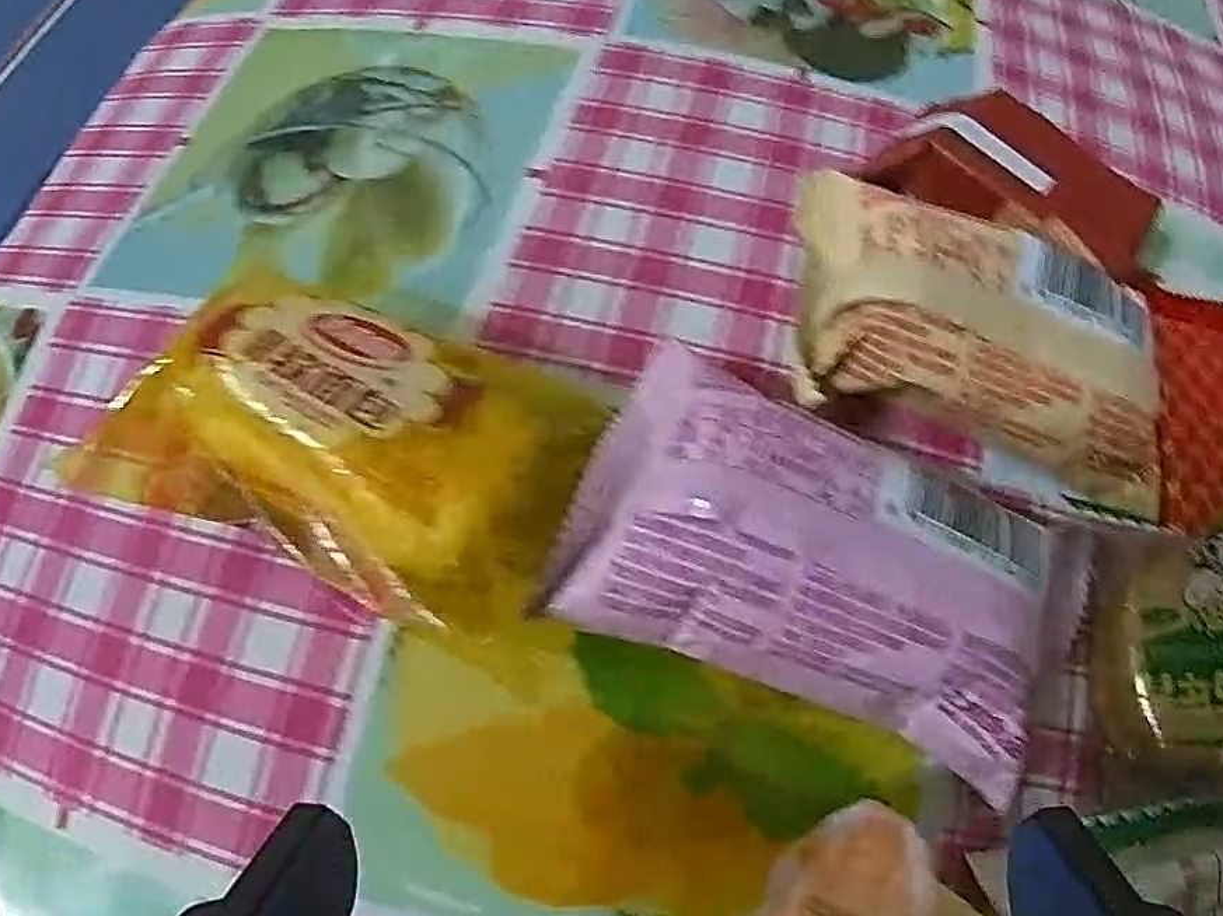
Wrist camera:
Question: Which way does the cream biscuit packet at <975, 332> slide in the picture if it's pulled toward the yellow packet at <345, 444>, right or left?
Answer: Left.

Question: Which way does the pink packet at <807, 584> travel if it's shoved inward, toward the photo's middle, right or left?
Answer: Left.

Question: To push the yellow packet at <345, 444> toward the pink packet at <807, 584>, which side of the yellow packet at <345, 444> does my hand go on, right or left, from the camera's view?
Answer: Left.

Question: Nudging the cream biscuit packet at <975, 332> so it sits further from the image's vertical centre line means moving it which way, left or right?
Answer: Right.

